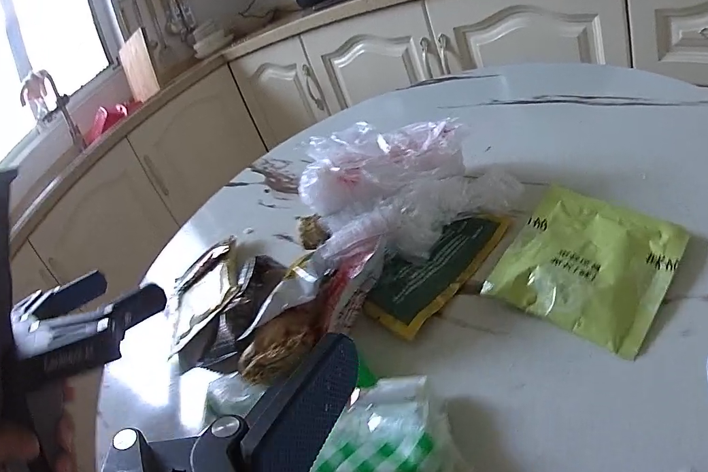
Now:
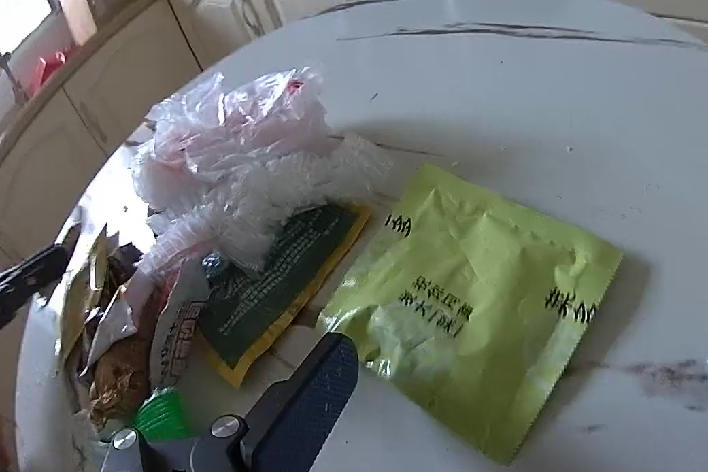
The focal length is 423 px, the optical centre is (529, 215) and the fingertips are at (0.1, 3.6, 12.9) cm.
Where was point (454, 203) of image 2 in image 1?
[575, 208]
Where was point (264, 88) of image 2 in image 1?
[418, 131]
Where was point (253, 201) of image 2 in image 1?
[427, 205]
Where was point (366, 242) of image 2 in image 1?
[514, 236]
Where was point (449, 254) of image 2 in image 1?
[578, 238]
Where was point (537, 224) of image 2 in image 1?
[634, 218]
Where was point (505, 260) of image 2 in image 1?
[618, 237]
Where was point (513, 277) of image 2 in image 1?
[624, 246]
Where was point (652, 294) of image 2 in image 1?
out of view
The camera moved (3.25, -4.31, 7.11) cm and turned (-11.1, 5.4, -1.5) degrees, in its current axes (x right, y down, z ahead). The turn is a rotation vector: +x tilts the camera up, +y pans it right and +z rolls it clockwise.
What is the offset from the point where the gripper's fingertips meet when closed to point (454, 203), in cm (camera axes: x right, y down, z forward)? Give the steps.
In image 1: (575, 208)
Lens distortion: small
With the camera's turn undone = (575, 208) rotated by (11.1, -5.4, 1.5) degrees = (537, 126)
Disparity in x = 537 - 454 = 83 px
Pixels from centre = 537 - 529 = 8 px
Depth = (focal length * move right - pixels from centre * move ahead) / disparity = (423 * 3.25 - 8 * 7.11) / 83 = (1374.75 - 56.88) / 83 = 1317.87 / 83 = 15.9 cm
Right of the camera = (x - centre x) * depth / focal length = (454 - 529) * 15.9 / 423 = -2.8 cm
Down from the camera = (y - centre y) * depth / focal length = (203 - 215) * 15.9 / 423 = -0.5 cm
From the fingertips = (right, down, depth) - fingertips = (-2.8, -0.5, 15.9) - (0.1, 3.6, 12.9) = (-2.9, -4.1, 3.0) cm
Between the fingers? no
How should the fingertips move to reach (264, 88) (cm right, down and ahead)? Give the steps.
In image 1: (418, 131)
Lens distortion: too large to triangulate
Depth by eye ~ 16.1 cm
Right of the camera ~ -12.2 cm
Down from the camera ~ -5.9 cm
From the fingertips = (right, down, depth) - fingertips = (-12.2, -5.9, 16.1) - (0.1, 3.6, 12.9) = (-12.3, -9.5, 3.2) cm
Between the fingers? no
